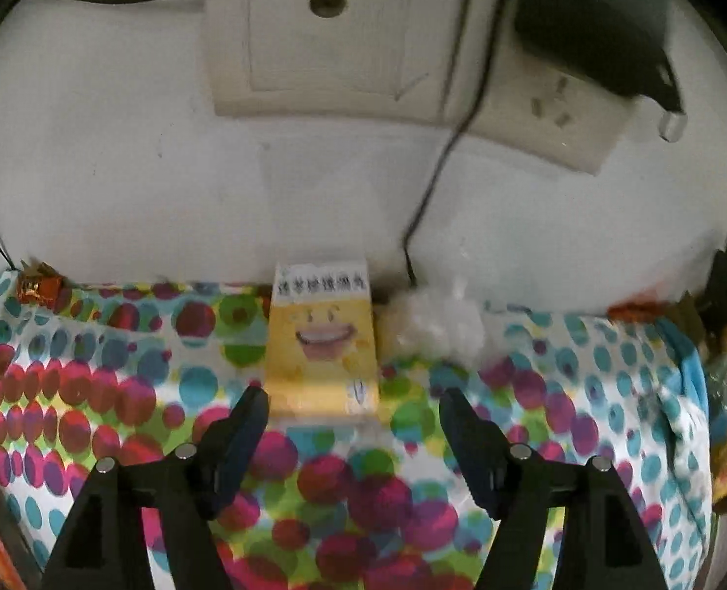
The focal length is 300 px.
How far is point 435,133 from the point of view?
0.102m

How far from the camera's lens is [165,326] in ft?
0.517

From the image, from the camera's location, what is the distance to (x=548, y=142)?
0.312ft

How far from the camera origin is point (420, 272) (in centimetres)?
16.9

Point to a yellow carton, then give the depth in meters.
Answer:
(321, 347), 0.132 meters

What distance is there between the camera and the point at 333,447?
133mm

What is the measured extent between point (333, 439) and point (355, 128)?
0.140 meters

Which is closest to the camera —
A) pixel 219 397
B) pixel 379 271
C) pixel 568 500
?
pixel 568 500

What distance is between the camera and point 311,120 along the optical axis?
9.9 centimetres

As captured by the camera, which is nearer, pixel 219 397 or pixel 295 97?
pixel 295 97

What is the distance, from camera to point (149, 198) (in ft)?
0.390

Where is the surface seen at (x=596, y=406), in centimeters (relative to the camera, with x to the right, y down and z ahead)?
(16.8, 7.7, 15.6)

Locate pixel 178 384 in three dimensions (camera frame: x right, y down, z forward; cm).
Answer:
(-10.3, 4.9, 13.9)

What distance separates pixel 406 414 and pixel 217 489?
10.7 cm

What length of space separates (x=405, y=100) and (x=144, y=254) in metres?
0.168

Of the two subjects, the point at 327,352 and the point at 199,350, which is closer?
the point at 327,352

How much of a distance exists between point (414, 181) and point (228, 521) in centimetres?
18.0

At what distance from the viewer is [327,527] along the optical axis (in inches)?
4.29
